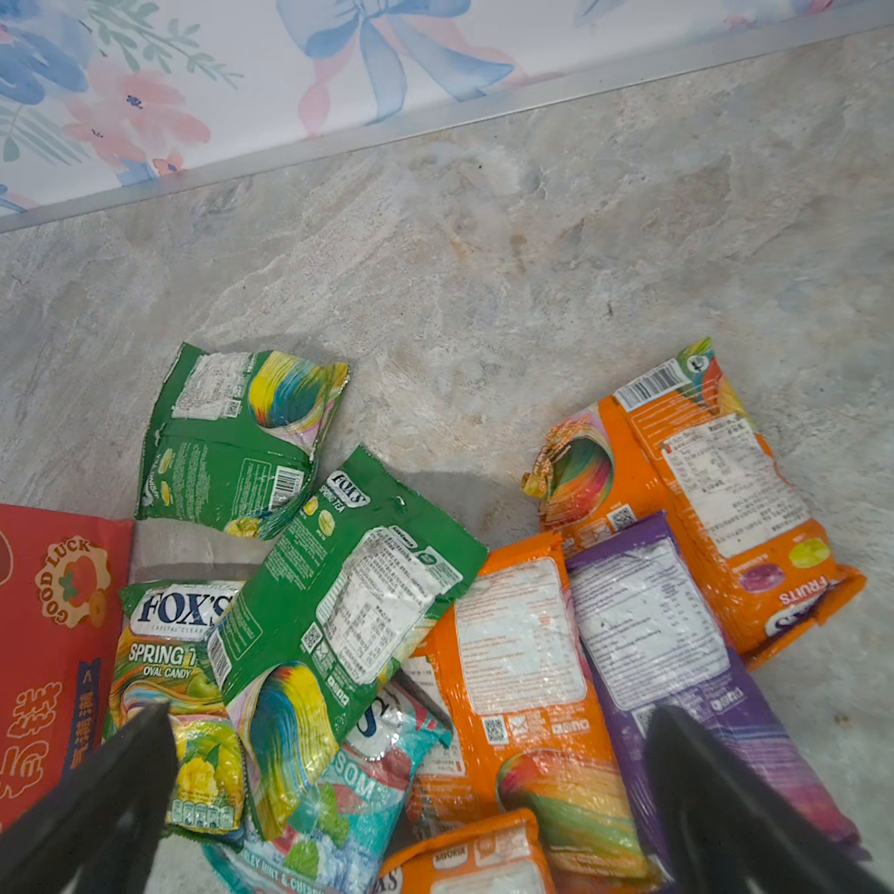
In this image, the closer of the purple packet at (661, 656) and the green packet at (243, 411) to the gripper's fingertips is the purple packet.
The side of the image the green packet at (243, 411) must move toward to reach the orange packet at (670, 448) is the right.
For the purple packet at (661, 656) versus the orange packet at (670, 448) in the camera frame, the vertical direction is down.
